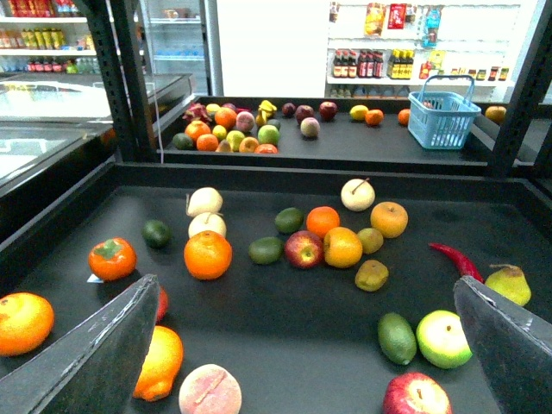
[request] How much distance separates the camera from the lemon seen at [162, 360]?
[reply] 19.1 inches
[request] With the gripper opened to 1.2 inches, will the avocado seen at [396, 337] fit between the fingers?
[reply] no
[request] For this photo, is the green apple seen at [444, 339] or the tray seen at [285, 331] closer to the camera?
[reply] the green apple
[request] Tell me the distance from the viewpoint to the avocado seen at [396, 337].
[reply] 21.1 inches
